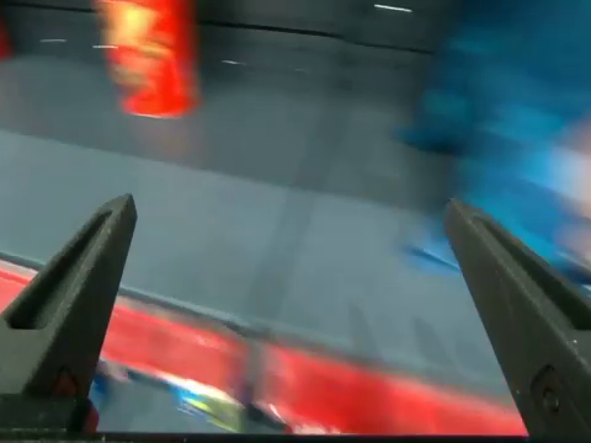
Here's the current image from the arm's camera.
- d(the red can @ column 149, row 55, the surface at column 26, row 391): 0.346 m
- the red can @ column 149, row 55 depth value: 0.346 m
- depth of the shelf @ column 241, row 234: 0.278 m
